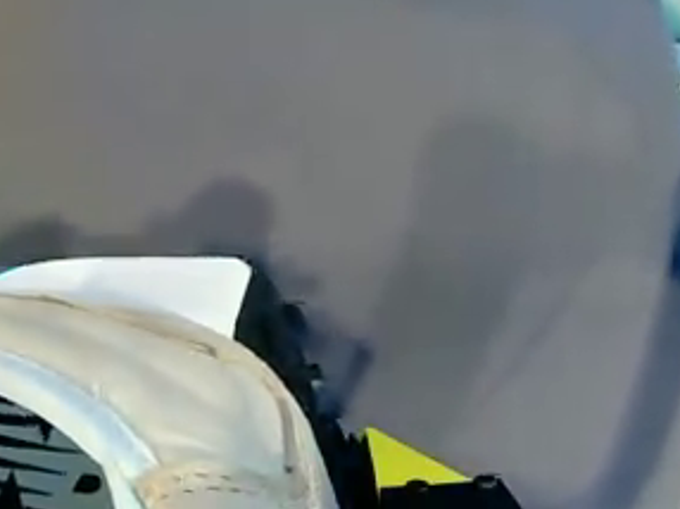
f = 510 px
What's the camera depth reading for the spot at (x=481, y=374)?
46 centimeters.
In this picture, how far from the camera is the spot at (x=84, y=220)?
40 centimeters.
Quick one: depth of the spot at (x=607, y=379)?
50 centimeters.
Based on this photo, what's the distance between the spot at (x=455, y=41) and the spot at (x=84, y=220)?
39 centimeters.
